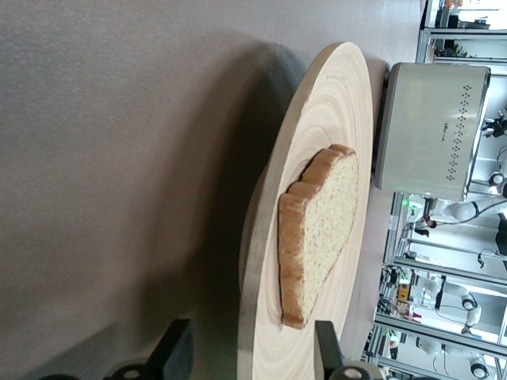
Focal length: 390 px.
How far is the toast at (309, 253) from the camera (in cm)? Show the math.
True size ≈ 14.4 cm
Endpoints: (298, 328), (325, 147)
Size in the image = √((325 − 298)² + (328 − 147)²) = 183 px
Distance = focal length × true size / size in the image = 390 × 14.4 / 183 = 30.7 cm
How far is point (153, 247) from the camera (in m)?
0.168
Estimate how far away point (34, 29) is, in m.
0.104
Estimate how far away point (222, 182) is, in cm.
21.5
